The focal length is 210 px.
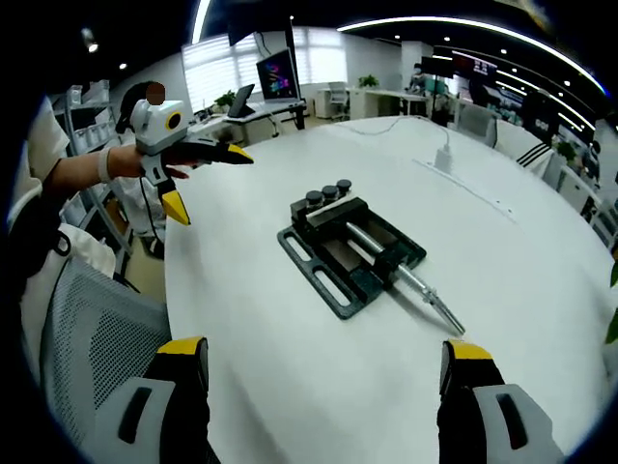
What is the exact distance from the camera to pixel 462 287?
0.20 meters

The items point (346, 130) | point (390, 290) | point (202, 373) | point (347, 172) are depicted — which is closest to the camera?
point (202, 373)

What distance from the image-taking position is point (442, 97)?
260.3 centimetres

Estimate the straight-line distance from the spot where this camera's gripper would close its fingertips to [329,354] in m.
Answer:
0.06

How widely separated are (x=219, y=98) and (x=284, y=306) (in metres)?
3.44

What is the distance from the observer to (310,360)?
0.542 feet

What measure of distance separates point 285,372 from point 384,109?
451.0 cm

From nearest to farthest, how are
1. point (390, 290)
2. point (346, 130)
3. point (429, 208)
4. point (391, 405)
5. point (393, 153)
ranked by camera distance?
point (391, 405), point (390, 290), point (429, 208), point (393, 153), point (346, 130)

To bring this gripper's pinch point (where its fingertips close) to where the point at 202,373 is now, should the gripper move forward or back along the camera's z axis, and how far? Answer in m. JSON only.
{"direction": "back", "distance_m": 0.054}

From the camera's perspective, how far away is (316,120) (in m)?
3.93

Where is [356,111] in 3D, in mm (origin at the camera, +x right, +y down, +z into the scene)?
(711, -2628, 3337)

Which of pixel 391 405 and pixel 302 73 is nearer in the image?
pixel 391 405

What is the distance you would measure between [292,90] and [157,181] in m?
0.70

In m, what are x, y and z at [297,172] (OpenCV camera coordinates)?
(-0.048, -0.158, 0.419)

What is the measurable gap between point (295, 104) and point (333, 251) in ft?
2.29

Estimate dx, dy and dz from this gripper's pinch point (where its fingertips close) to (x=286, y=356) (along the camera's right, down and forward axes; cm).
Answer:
(-3.6, 4.0, 4.3)

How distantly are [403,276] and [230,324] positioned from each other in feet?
0.60

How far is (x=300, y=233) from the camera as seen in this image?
261 millimetres

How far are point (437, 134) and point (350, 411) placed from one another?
91.3cm

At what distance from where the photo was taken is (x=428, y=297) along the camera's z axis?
16.3cm

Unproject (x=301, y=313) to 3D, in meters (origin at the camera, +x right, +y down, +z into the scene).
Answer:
(-0.019, 0.068, 0.199)

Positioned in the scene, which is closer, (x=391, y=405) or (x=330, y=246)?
(x=391, y=405)

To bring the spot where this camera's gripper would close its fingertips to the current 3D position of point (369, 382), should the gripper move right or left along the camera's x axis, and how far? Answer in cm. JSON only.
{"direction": "right", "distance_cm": 3.8}

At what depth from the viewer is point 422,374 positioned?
0.466ft

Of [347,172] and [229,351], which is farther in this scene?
[347,172]

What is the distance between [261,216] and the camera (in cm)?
31.9

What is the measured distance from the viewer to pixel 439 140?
58.9 centimetres
